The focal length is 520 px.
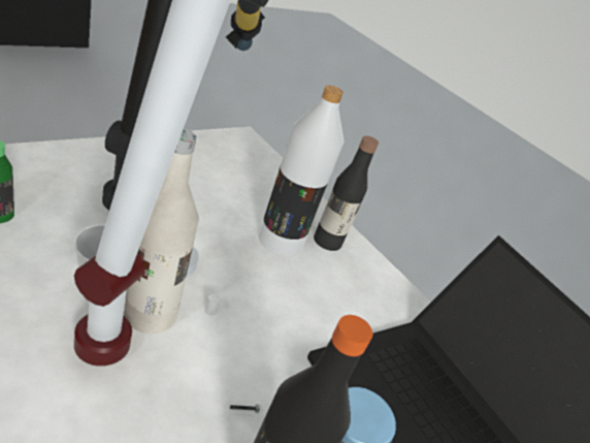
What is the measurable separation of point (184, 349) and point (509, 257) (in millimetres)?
518

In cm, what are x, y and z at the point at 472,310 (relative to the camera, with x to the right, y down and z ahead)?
(28.7, 14.3, 83.4)

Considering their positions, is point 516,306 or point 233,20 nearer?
point 516,306

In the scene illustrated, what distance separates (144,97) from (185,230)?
21.3cm

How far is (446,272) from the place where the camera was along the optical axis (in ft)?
9.049

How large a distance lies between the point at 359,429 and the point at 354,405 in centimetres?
2.9

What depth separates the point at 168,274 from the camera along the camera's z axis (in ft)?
2.192

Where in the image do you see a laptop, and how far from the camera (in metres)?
[498, 380], 0.782 metres

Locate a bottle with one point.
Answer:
(346, 198)

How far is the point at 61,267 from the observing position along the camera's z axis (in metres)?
0.779

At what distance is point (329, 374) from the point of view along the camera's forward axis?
1.440ft

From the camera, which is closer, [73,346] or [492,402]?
[73,346]

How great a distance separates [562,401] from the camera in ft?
2.373

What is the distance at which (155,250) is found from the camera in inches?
25.22

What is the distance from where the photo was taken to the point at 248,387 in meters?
0.707

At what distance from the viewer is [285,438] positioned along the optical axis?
46.8 cm

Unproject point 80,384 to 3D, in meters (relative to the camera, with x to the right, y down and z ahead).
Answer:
(-0.266, 0.203, 0.641)

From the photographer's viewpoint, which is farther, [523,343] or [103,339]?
[523,343]

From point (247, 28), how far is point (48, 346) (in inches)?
28.69
